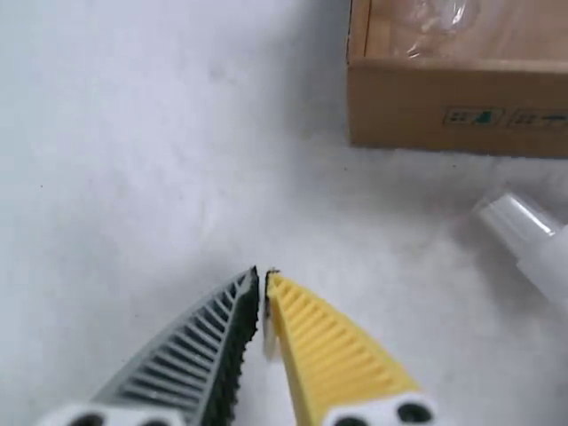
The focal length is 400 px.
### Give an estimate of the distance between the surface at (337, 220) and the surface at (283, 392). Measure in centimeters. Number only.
7.0

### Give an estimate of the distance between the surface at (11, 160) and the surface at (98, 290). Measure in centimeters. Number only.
9.6

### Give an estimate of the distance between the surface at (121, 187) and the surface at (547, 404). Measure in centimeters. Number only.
19.3

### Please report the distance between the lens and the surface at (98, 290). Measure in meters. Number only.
0.178

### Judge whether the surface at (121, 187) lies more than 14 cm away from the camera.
yes

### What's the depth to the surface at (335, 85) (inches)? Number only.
7.4

